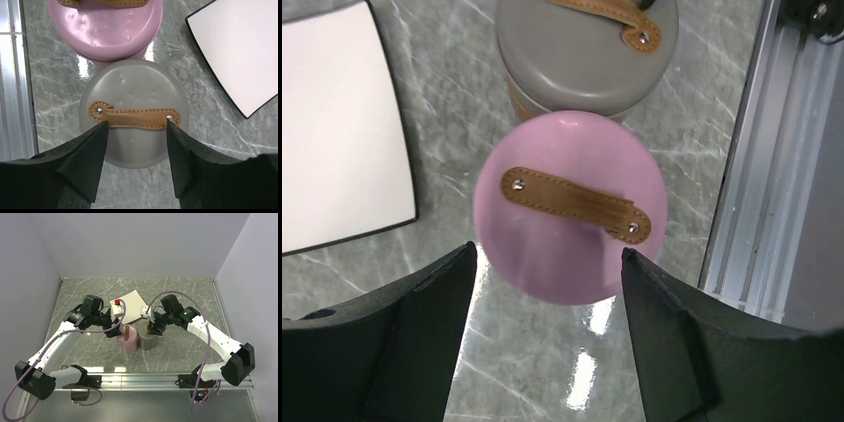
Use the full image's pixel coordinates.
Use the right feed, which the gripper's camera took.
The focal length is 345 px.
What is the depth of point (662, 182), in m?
0.190
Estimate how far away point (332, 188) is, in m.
0.315
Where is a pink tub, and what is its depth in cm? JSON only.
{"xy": [563, 158], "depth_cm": 18.0}
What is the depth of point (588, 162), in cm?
18.1
